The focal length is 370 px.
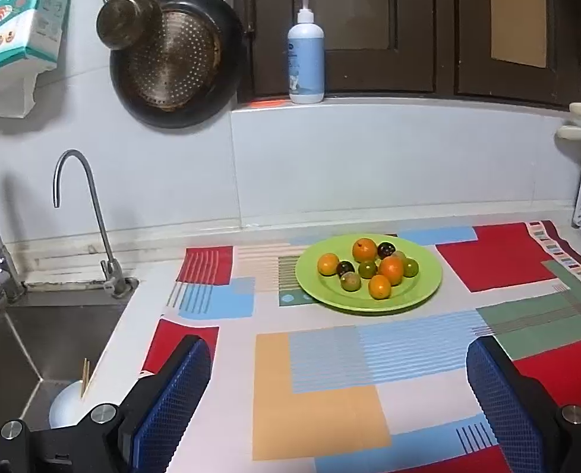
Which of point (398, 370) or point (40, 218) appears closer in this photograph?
point (398, 370)

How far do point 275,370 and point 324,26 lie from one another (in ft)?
1.84

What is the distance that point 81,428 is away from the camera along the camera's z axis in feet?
0.23

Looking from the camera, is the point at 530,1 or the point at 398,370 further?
the point at 530,1

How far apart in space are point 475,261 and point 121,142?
2.101 ft

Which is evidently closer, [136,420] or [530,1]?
[136,420]

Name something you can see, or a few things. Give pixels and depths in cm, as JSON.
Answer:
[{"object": "patchwork cloth", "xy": [319, 409], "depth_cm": 33.3}]

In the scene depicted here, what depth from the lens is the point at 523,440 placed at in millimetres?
62

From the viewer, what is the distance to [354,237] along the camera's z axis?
2.054ft

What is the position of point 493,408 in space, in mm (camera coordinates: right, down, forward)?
(56, 49, 83)

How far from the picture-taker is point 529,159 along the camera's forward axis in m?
0.60

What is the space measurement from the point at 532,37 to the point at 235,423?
0.86m

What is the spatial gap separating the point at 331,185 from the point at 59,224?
0.54 meters

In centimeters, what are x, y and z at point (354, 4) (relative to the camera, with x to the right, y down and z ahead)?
(10.3, -42.0, 55.7)

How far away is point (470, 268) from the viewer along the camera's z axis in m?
0.54

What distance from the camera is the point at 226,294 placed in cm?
53.1

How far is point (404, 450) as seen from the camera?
274 millimetres

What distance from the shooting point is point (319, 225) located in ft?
2.08
